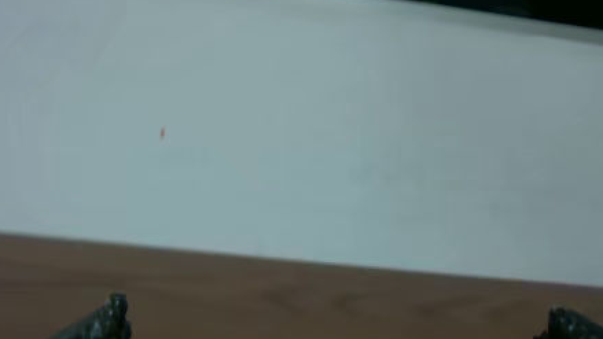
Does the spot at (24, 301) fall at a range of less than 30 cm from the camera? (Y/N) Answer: N
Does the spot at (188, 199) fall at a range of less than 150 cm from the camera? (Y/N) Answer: Y
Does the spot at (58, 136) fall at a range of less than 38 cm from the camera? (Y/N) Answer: N
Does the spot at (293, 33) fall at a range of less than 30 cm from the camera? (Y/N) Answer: N
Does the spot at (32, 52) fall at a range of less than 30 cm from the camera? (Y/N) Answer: N
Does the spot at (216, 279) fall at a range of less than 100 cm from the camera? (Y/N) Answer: Y
